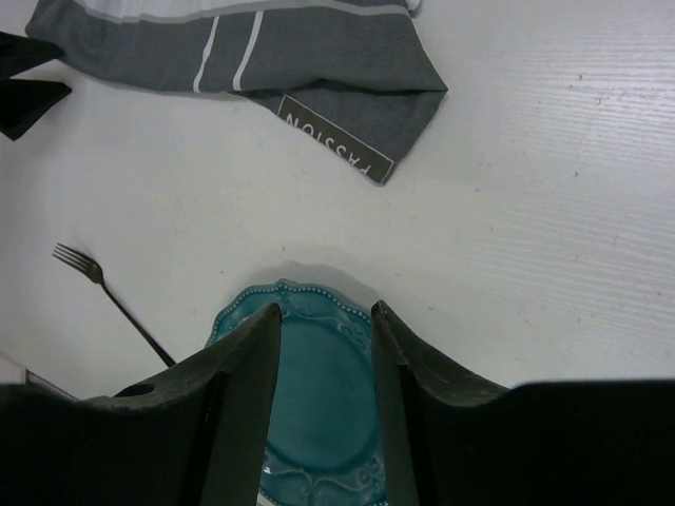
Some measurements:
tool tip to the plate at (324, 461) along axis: 1.2 cm.
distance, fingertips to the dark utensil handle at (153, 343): 35.6 cm.
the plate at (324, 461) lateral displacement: Left: 0.8 cm.
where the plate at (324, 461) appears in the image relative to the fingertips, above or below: Below.
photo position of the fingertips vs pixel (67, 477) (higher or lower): Higher.
